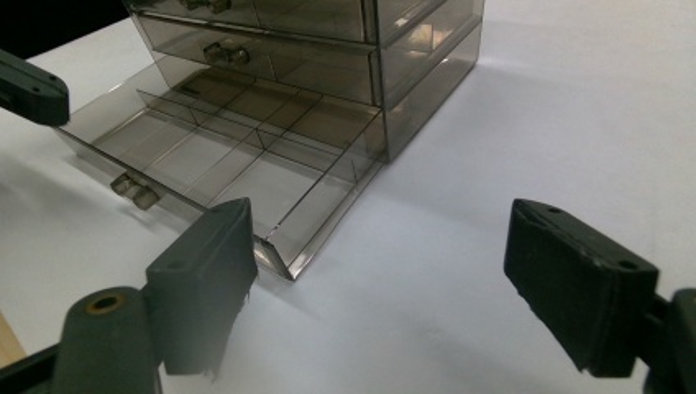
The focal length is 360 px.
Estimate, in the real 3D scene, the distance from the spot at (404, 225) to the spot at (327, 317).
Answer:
5.8 cm
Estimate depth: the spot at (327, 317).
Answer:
14.9 cm
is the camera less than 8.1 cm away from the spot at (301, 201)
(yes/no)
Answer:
no
